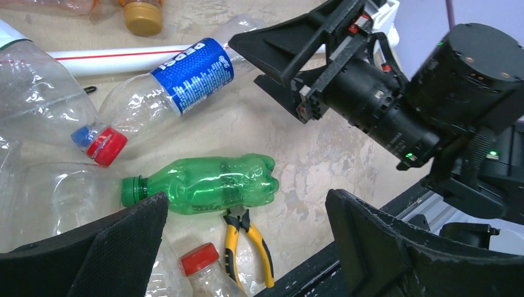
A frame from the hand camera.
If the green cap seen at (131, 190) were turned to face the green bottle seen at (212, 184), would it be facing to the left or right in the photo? Right.
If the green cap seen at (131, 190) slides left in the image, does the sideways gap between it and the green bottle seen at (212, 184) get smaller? No.
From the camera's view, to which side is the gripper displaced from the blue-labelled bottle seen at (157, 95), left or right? Right.
